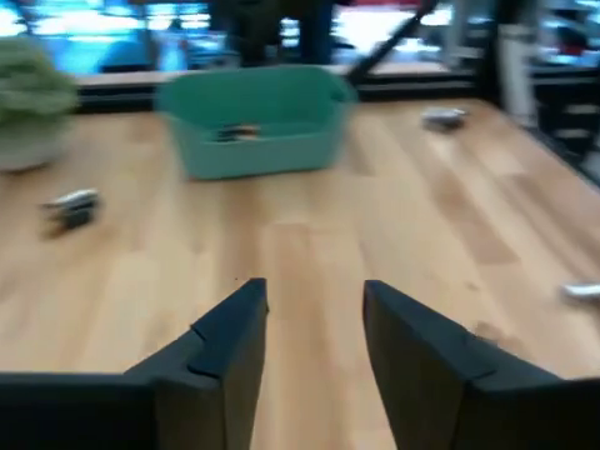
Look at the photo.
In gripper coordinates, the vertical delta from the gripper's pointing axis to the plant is 0.047 m up.
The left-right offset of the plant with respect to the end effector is 0.286 m left.
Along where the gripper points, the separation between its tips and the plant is 0.316 m.
